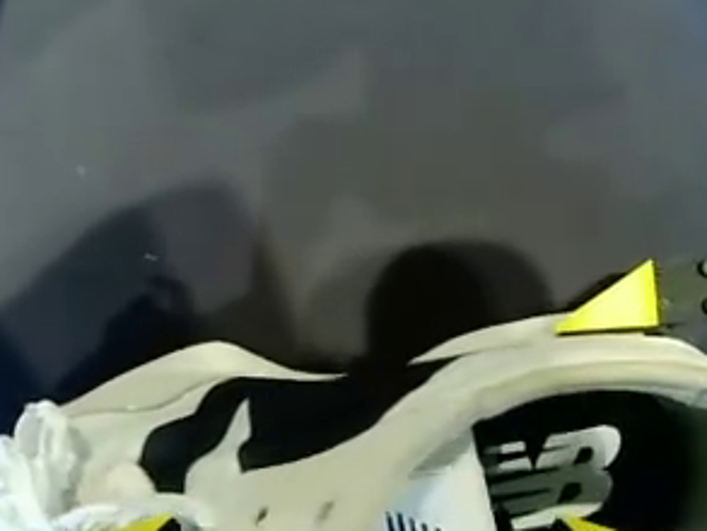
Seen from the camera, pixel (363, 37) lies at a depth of 20.7 centimetres.
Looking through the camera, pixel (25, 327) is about 20.4 centimetres away.
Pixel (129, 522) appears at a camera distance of 9.6 centimetres.
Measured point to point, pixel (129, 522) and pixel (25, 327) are 15.3 centimetres apart.
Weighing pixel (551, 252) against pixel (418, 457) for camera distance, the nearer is pixel (418, 457).
